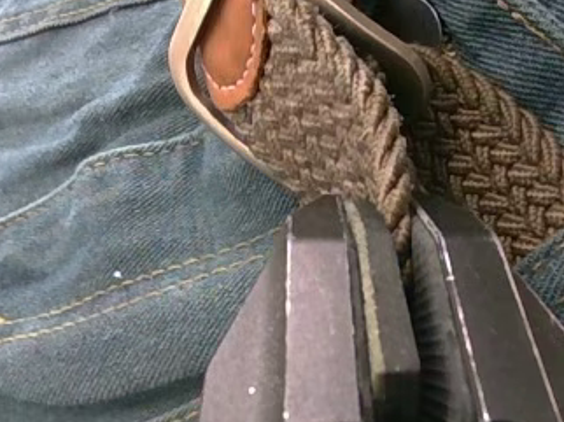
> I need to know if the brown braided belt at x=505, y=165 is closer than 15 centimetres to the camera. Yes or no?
yes
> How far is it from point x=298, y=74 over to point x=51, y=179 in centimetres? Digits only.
11.3
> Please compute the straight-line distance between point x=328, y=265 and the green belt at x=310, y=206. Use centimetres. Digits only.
not in the image
